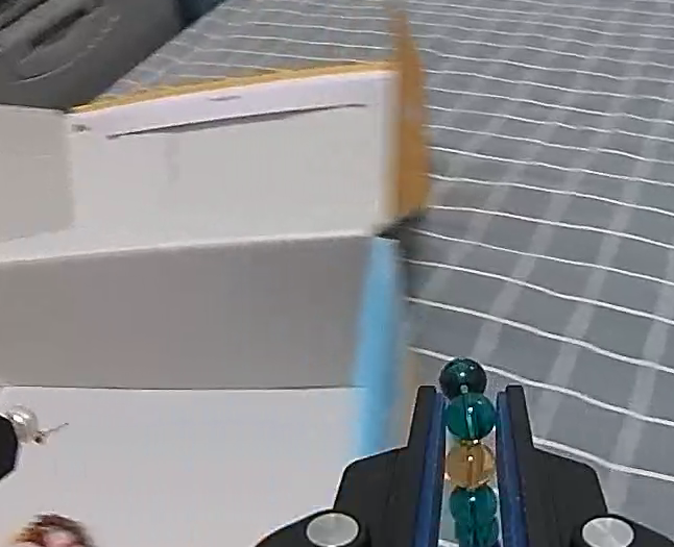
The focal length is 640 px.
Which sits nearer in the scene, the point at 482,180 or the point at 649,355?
the point at 649,355

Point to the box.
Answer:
[147, 300]

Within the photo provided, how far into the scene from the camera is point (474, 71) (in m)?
0.670

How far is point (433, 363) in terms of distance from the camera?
0.386m

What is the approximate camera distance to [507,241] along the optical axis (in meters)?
0.454

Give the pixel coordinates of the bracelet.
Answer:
(471,474)

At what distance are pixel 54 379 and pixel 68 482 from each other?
0.270 ft

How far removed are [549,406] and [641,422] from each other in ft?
0.174

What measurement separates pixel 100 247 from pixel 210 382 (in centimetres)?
11.6

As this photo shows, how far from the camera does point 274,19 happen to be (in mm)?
891

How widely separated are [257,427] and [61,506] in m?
0.144

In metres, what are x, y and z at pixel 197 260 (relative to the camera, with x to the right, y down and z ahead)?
(-0.073, -0.006, 0.330)

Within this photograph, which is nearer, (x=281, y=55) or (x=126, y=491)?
(x=126, y=491)

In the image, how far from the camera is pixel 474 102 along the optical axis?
0.621 metres

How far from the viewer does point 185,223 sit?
0.567 metres

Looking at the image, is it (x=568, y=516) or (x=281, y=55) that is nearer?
(x=568, y=516)

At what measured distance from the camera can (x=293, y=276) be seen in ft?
1.070

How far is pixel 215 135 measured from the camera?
1.804 ft

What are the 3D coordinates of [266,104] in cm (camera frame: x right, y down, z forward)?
(-6.3, -14.2, 53.4)
